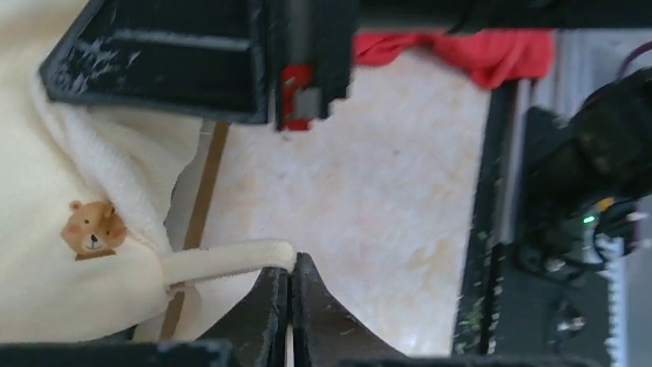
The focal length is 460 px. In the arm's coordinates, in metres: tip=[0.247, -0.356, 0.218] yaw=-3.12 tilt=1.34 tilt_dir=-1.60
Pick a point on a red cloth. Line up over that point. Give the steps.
Red cloth: at (496, 56)
Going straight down, the gripper lands at: (244, 358)
Gap right in the picture ≈ 0.255 m
Gap up in the picture ≈ 0.314 m
Picture right, in the arm's axes = (cos(yaw), sin(yaw)) = (cos(-3.12), sin(-3.12)) = (-1.000, -0.022)
Picture up, in the arm's axes = (-sin(yaw), cos(yaw)) = (0.022, -1.000)
Move = gap right × picture right + gap up × picture up = 0.255 × (-1.000, -0.022) + 0.314 × (0.022, -1.000) = (-0.248, -0.320) m
Target = tip + move = (0.247, -0.356) + (-0.248, -0.320) = (-0.001, -0.676) m
Distance to move = √((-0.248)² + (-0.320)²) = 0.405 m
Lined up to begin with (within 0.02 m)? 0.405 ≥ 0.02, so no
